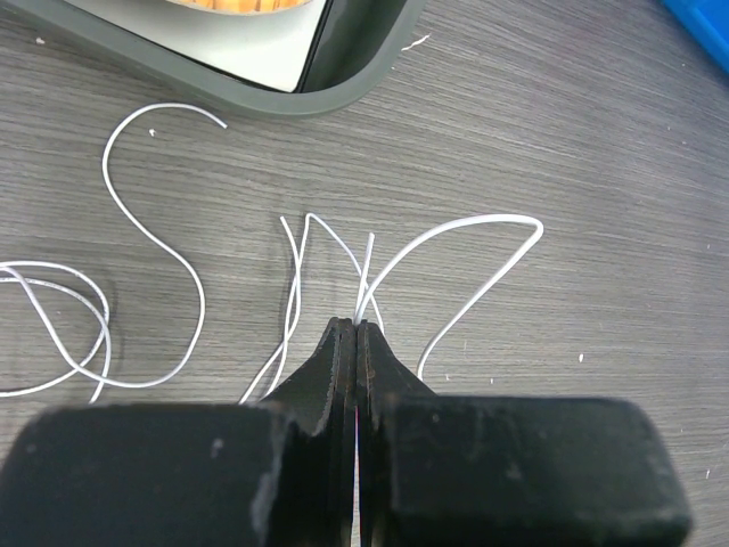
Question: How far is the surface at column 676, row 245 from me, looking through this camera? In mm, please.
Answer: 361mm

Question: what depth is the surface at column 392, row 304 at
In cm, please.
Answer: 25.9cm

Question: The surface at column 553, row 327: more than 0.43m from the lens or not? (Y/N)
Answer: N

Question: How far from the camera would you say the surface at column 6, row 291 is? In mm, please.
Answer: 186mm

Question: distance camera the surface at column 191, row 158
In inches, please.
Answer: 8.5in

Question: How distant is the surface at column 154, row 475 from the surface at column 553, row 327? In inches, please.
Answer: 12.3in

